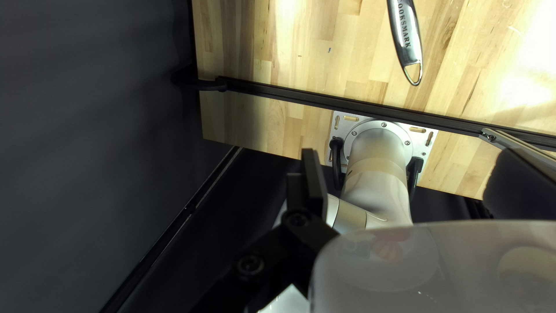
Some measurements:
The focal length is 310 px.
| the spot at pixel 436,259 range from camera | 0.069 m |
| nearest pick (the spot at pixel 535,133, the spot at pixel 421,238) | the spot at pixel 421,238 |
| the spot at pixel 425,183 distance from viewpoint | 0.608 m |
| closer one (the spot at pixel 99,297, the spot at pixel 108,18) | the spot at pixel 108,18 |
